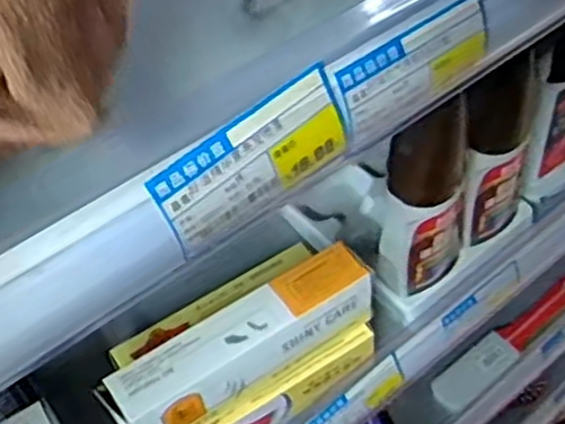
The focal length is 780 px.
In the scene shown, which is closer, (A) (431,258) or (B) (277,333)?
(B) (277,333)

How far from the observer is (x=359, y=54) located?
0.261 meters

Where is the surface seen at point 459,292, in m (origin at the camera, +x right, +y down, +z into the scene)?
(0.110, 0.050, 0.482)

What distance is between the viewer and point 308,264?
410mm

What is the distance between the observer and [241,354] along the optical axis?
0.385m

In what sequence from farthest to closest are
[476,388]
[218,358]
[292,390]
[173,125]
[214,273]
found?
[476,388]
[214,273]
[292,390]
[218,358]
[173,125]

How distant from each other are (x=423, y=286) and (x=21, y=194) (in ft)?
0.947

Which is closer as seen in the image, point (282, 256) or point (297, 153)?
point (297, 153)

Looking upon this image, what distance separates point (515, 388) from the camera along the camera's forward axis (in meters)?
0.711

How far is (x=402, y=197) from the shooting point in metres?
0.409

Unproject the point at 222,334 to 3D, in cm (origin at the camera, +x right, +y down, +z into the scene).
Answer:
(-2.9, 6.0, 38.4)

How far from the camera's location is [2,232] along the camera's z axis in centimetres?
22.6

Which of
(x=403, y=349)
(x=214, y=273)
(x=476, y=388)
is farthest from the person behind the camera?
(x=476, y=388)

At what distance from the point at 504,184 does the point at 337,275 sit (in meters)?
0.126

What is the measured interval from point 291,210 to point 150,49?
262 millimetres

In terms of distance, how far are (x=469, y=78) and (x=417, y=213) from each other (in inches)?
4.95

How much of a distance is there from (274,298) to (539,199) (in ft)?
0.700

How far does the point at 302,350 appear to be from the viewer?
1.337ft

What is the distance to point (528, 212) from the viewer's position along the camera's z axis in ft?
1.630

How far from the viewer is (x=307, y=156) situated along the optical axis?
0.261m

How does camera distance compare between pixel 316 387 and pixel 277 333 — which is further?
pixel 316 387

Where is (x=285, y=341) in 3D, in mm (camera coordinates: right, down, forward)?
(2, 65, 396)

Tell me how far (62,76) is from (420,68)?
0.138 metres
